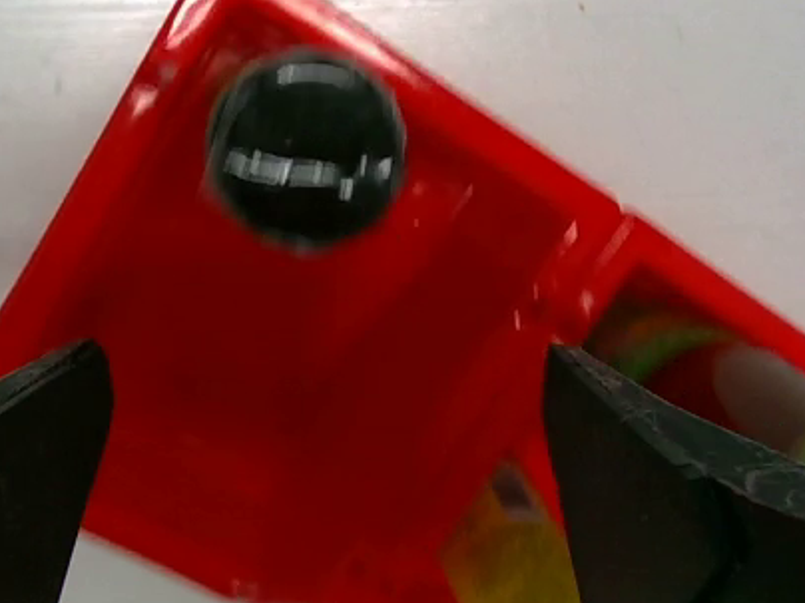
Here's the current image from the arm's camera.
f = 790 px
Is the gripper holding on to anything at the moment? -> No, nothing between its fingers
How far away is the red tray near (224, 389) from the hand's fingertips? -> about 13.7 centimetres
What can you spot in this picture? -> There are red bins or compartments, a shiny dark round object, a yellow item, some blurry green and pale items, a whitish surface and two black gripper fingers.
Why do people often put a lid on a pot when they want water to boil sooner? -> The lid traps heat and steam, so the water warms up faster.
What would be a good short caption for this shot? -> Shiny dark round object in a red bin
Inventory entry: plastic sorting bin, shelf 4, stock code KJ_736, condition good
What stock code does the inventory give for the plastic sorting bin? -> KJ_736
